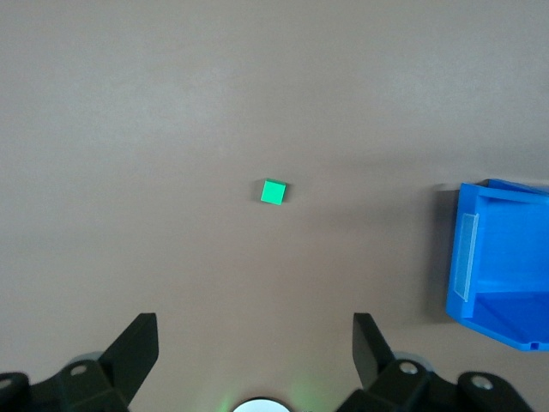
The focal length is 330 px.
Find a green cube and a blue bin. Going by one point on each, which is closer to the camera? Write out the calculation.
Green cube: pixel (273, 189), depth ≈ 56.8 cm
Blue bin: pixel (498, 287), depth ≈ 63.0 cm
Compare the depths: 56.8 < 63.0
Answer: green cube
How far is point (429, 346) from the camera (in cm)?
65.5
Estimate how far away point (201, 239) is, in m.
0.606
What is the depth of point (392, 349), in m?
0.659
